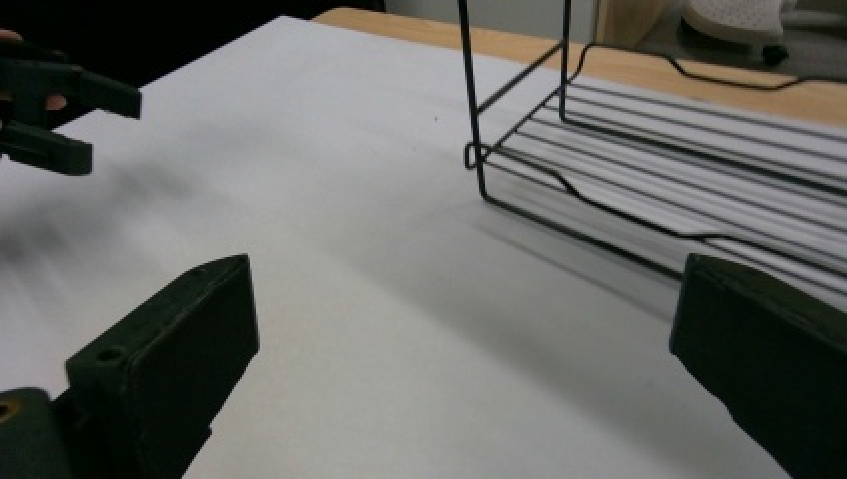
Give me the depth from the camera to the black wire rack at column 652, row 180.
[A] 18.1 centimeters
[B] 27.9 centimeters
B
